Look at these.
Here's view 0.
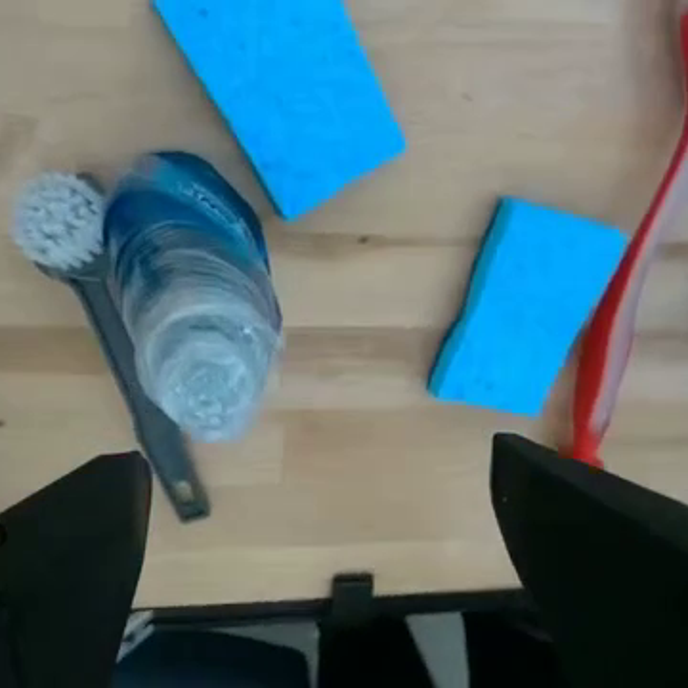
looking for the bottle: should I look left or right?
left

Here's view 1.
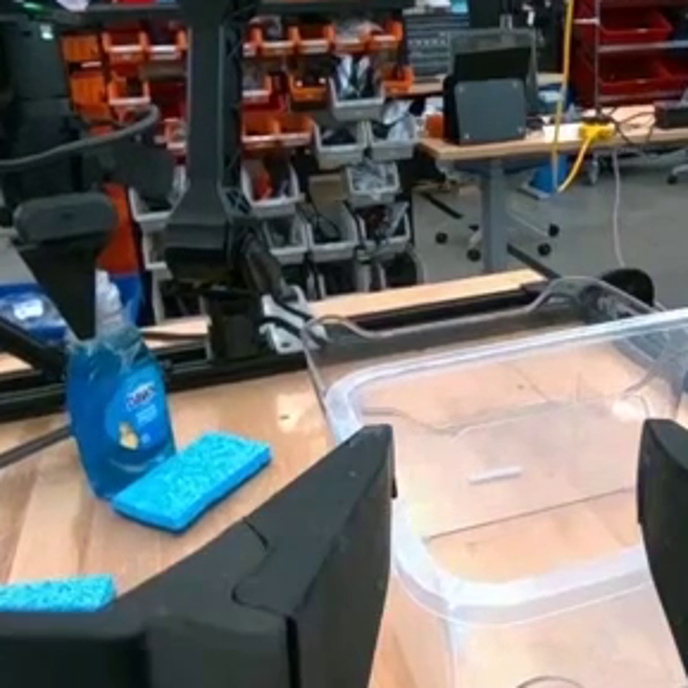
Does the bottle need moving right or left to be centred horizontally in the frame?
right

